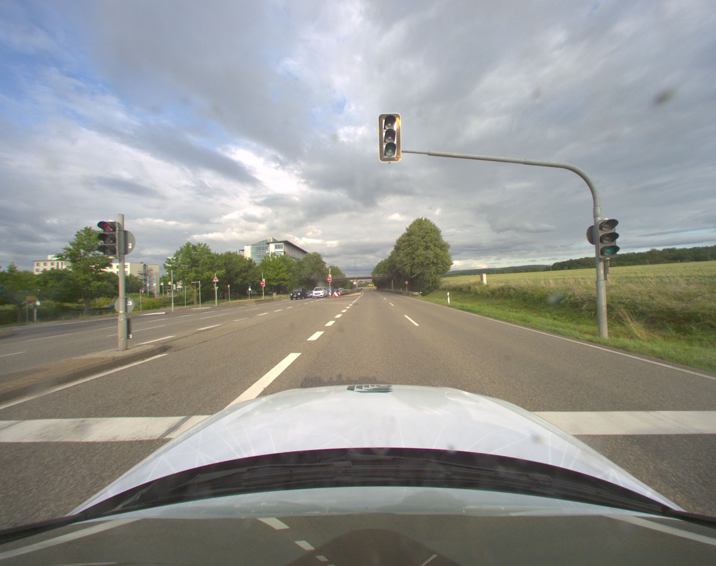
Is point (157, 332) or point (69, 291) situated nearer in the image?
point (157, 332)

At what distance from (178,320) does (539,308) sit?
21893 mm

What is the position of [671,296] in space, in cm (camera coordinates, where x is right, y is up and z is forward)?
(1119, -46, 948)

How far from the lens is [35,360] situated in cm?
723

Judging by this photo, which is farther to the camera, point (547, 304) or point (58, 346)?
point (547, 304)

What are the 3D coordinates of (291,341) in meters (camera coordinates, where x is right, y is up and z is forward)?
(-1.94, -1.68, 8.11)

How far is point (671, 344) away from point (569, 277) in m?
21.4

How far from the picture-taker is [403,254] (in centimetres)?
4580

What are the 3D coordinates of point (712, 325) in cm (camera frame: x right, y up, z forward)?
(1030, -122, 770)

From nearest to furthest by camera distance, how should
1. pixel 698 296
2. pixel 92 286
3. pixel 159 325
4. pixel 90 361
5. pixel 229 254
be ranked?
pixel 90 361
pixel 698 296
pixel 159 325
pixel 92 286
pixel 229 254

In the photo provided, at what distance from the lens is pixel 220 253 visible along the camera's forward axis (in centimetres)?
6151

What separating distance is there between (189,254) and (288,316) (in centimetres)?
4060

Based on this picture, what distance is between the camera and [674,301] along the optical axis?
355 inches

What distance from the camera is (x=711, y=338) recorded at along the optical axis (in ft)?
24.2

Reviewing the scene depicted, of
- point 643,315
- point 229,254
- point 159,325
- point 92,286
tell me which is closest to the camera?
point 643,315

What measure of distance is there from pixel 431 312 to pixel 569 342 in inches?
355

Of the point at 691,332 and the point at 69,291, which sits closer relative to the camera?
the point at 691,332

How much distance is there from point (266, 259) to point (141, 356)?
75189 mm

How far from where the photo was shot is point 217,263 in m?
48.2

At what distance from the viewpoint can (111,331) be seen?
13525 millimetres

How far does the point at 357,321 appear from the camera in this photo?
12.4 meters

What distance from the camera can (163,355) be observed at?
22.1ft

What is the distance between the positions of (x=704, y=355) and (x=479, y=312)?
9564 mm
